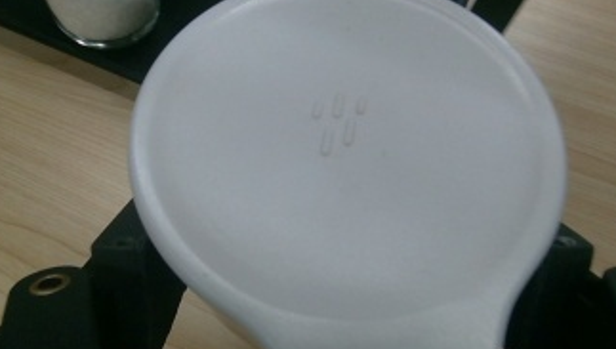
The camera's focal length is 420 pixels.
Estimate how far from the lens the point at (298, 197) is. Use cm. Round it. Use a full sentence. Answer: The point at (298, 197) lies at roughly 7 cm from the camera.
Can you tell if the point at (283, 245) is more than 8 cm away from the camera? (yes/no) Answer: no
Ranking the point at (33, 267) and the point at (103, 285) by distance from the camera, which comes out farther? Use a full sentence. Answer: Of the pair the point at (33, 267) and the point at (103, 285), the one farther out is the point at (33, 267).
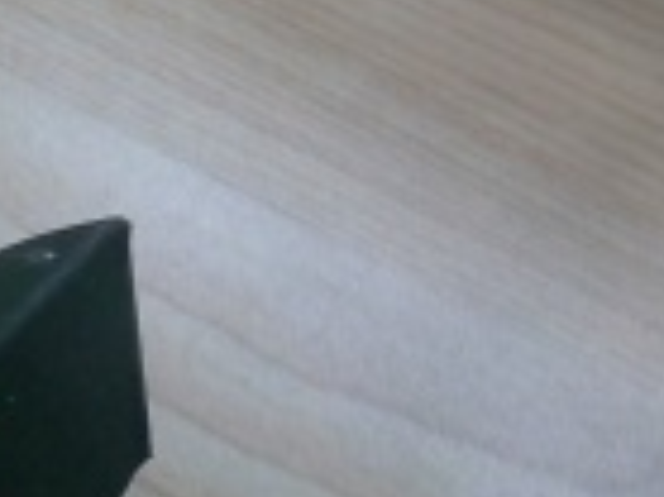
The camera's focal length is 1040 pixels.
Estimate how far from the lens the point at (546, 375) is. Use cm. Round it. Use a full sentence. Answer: The point at (546, 375) lies at roughly 14 cm from the camera.
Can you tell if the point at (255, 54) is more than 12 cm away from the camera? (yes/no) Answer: yes
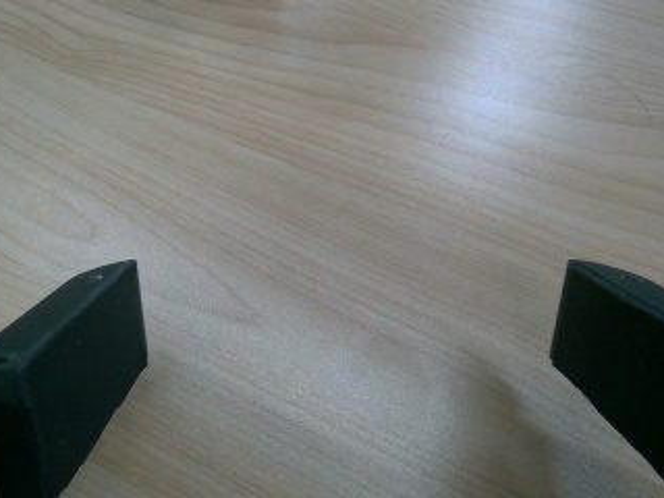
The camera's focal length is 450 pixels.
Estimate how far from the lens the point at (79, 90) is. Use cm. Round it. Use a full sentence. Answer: The point at (79, 90) lies at roughly 14 cm from the camera.
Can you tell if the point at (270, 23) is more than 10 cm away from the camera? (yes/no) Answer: yes
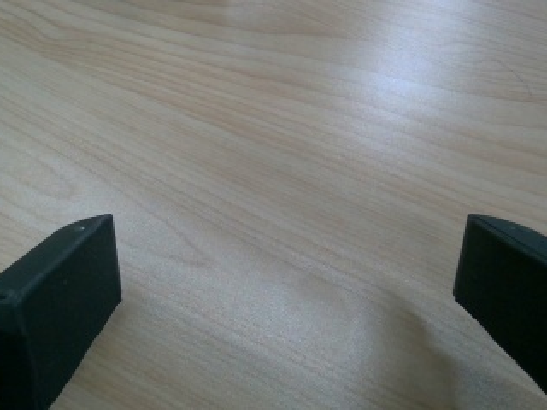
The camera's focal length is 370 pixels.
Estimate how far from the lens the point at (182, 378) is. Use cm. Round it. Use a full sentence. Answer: The point at (182, 378) lies at roughly 9 cm from the camera.
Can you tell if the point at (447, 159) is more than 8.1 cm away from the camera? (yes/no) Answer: yes
